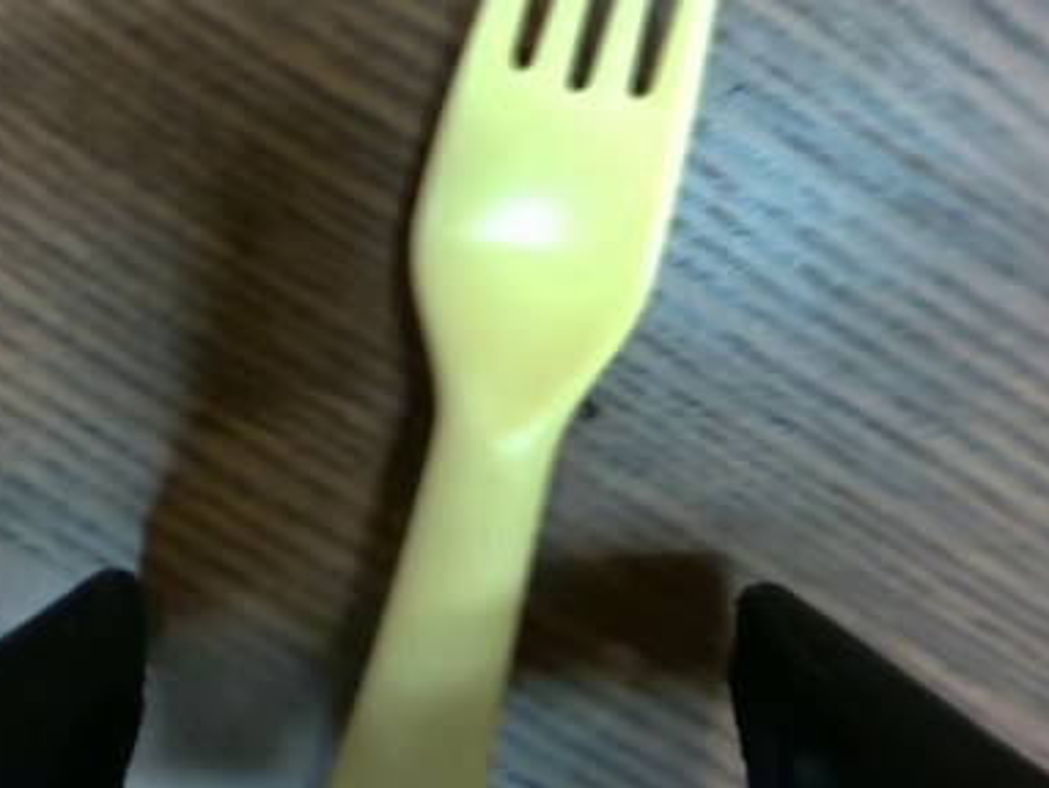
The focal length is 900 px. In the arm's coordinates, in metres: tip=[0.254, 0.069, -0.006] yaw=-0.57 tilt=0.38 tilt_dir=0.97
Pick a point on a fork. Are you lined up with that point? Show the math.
Fork: pixel (556, 163)
Going straight down, the gripper lands at: (438, 614)
Gap right in the picture: about 0.011 m
Gap up in the picture: about 0.049 m
Picture right, in the arm's axes = (cos(yaw), sin(yaw)) = (cos(-0.57), sin(-0.57)) = (0.842, -0.540)
Picture up, in the arm's axes = (-sin(yaw), cos(yaw)) = (0.540, 0.842)
Move = gap right * picture right + gap up * picture up = 0.011 * (0.842, -0.540) + 0.049 * (0.540, 0.842) = (0.036, 0.035) m
Target = tip + move = (0.254, 0.069) + (0.036, 0.035) = (0.290, 0.104) m
Distance to move = sqrt(0.036^2 + 0.035^2) = 0.050 m
Lined up (within 0.02 m)? 0.050 >= 0.02, so no
